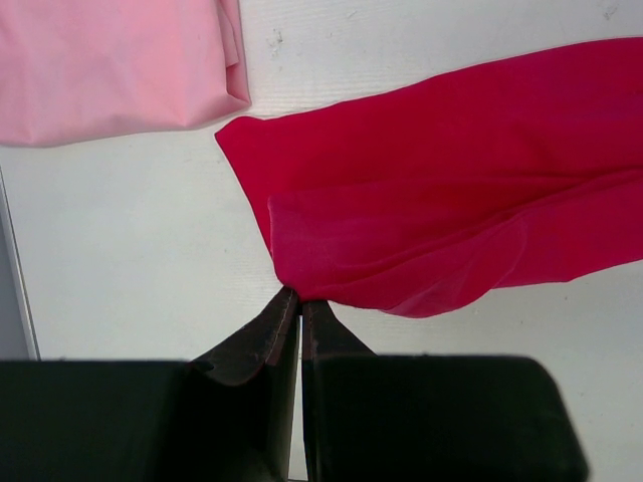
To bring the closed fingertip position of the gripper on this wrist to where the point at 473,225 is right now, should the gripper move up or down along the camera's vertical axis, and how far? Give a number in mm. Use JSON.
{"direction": "up", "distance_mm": 33}

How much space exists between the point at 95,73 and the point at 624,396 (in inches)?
20.44

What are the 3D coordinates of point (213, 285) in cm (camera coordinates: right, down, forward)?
(-9.8, 3.6, 36.9)

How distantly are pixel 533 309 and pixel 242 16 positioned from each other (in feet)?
1.117

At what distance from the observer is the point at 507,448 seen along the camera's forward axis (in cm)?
3.0

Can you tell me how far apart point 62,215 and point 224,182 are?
17.2 cm

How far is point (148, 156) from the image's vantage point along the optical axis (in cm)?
35.3

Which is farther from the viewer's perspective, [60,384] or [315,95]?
[315,95]

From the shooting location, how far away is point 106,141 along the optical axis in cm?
35.6

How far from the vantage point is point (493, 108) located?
11.11 inches

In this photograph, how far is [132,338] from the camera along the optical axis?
395mm

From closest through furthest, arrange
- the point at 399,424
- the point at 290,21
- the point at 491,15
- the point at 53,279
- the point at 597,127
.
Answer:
the point at 399,424 → the point at 597,127 → the point at 491,15 → the point at 290,21 → the point at 53,279

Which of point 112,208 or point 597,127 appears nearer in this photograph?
point 597,127

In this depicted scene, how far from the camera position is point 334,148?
30.9cm

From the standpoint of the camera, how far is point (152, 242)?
37.0 centimetres

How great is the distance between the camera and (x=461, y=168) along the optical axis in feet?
0.951

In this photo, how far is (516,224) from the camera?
274 millimetres

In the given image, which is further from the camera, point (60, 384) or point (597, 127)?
point (597, 127)

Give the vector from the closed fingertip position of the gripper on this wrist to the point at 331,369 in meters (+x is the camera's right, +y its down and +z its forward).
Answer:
(0.007, -0.006, -0.115)

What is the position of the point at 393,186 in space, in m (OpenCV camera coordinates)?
(0.056, -0.046, 0.293)

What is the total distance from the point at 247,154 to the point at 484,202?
190 millimetres

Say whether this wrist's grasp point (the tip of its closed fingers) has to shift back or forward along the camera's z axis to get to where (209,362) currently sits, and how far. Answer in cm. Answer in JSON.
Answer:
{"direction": "back", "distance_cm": 7.4}

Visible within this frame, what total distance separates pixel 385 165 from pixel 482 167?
7.1 centimetres

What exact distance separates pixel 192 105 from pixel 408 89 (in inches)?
6.73

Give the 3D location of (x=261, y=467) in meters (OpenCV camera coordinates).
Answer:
(-0.010, 0.038, 0.068)

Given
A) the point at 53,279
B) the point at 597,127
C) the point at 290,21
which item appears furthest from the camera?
the point at 53,279

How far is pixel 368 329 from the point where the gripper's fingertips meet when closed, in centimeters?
21.8
